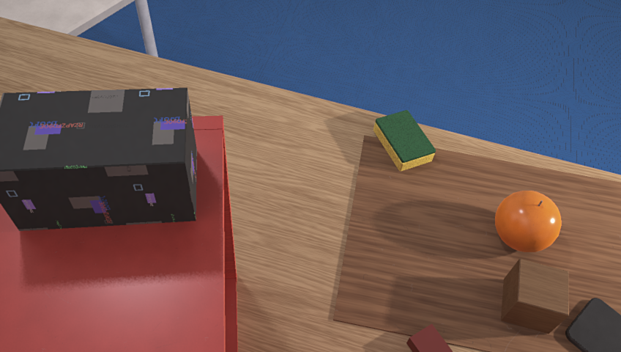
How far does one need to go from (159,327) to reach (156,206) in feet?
0.265

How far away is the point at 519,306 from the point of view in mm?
643

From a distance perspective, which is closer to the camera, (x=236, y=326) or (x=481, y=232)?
(x=236, y=326)

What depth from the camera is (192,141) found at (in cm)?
40.4

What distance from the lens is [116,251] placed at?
0.384 metres

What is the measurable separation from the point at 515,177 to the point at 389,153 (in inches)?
7.39

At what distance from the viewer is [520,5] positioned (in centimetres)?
212.0

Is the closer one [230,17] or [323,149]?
[323,149]

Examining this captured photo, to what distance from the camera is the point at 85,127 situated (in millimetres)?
358

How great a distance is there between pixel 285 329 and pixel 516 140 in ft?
4.180

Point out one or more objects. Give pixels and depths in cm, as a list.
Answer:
- sponge (403, 140): 80.9 cm
- box (97, 158): 34.5 cm
- cube (535, 296): 64.0 cm

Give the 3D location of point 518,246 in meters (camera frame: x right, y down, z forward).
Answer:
(0.264, 0.089, 0.708)

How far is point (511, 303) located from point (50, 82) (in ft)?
2.425

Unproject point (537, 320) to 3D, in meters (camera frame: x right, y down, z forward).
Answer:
(0.268, 0.171, 0.657)

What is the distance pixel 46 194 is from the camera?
1.175ft

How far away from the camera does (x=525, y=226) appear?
2.266 feet

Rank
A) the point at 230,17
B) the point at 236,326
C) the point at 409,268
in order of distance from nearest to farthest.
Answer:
1. the point at 236,326
2. the point at 409,268
3. the point at 230,17

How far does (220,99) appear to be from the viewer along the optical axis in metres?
0.873
